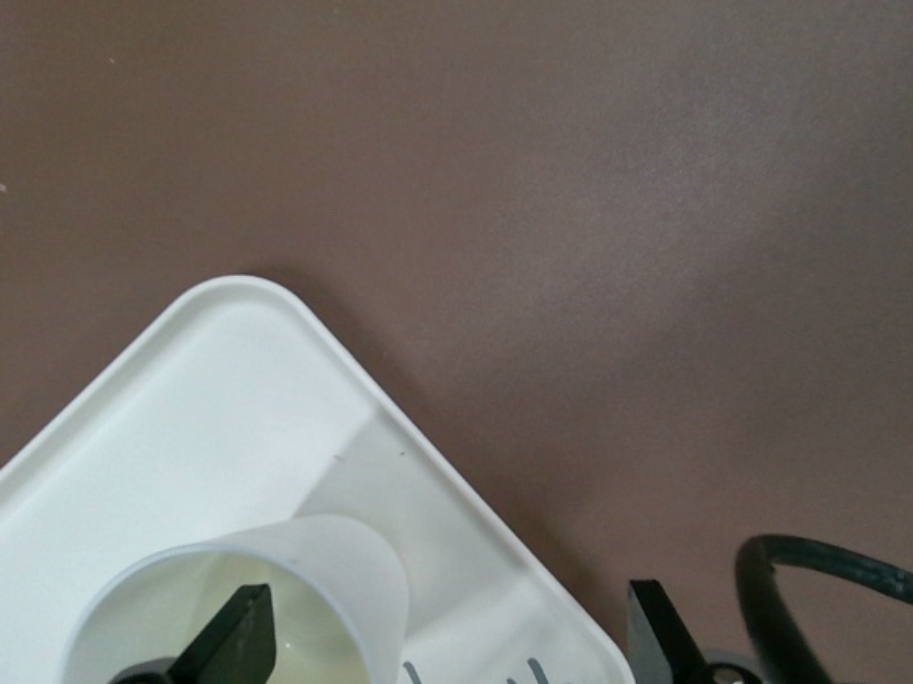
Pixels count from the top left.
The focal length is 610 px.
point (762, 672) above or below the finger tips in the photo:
Below.
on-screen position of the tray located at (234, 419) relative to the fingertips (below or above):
Above.
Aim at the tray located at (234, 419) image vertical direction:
Up.
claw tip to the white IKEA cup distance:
3.1 cm.
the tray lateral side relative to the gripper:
Left.
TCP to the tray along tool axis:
5.9 cm.
